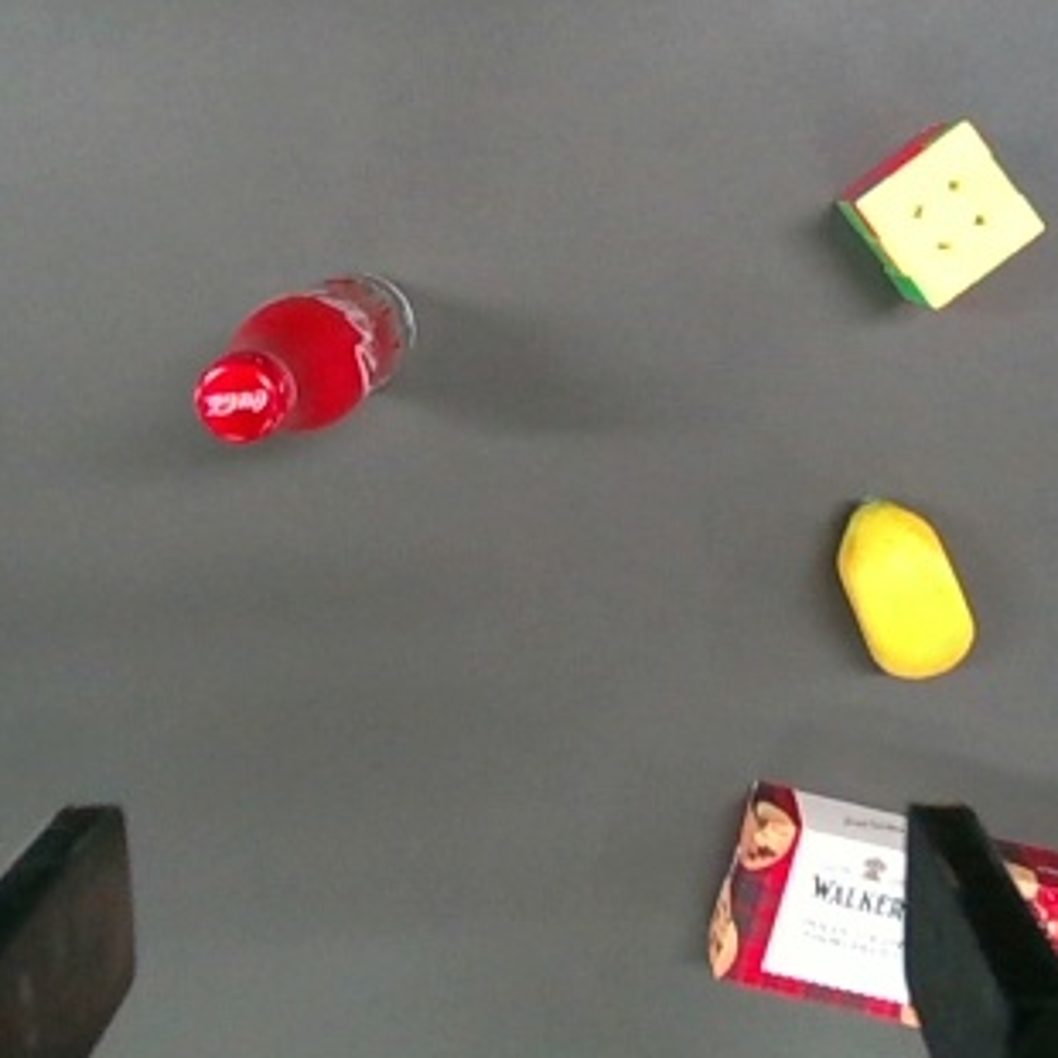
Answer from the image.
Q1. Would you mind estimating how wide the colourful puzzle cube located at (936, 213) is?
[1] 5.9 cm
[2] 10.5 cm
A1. 1

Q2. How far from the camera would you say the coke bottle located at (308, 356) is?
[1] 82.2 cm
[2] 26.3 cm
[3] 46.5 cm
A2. 3

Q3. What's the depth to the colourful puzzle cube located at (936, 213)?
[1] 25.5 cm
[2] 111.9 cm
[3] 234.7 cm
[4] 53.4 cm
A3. 4

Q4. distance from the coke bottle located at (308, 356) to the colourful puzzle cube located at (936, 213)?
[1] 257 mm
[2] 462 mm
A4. 1

